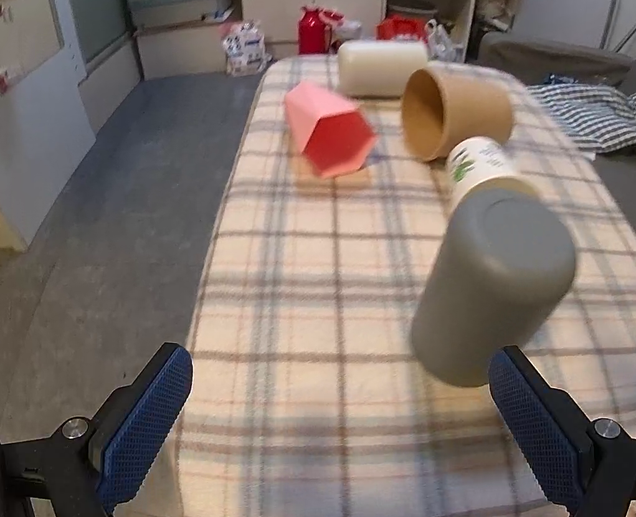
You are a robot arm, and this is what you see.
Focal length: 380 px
Query: i need the depth for the spot at pixel (56, 179)
(A) 0.718 metres
(B) 0.286 metres
(C) 1.137 metres
(D) 0.453 metres
Result: C
Query: I need to know: is the spot at pixel (473, 504) over 0.4 metres from the camera?
(A) No
(B) Yes
Result: A
Query: Is the spot at pixel (389, 11) or is the spot at pixel (53, 310) the farther one from the camera?
(A) the spot at pixel (389, 11)
(B) the spot at pixel (53, 310)
Result: A
Query: Could you check which is nearer to the camera, the spot at pixel (182, 282) or the spot at pixel (102, 104)?
(A) the spot at pixel (102, 104)
(B) the spot at pixel (182, 282)
Result: B
Query: Give me the range from the camera to the spot at pixel (161, 119).
(A) 1.454 metres
(B) 4.177 metres
(C) 2.938 metres
(D) 2.067 metres
Result: A
Query: Give the 3D distance separating the spot at pixel (473, 504) and the spot at pixel (389, 11).
(A) 2.077 metres
(B) 1.053 metres
Result: A
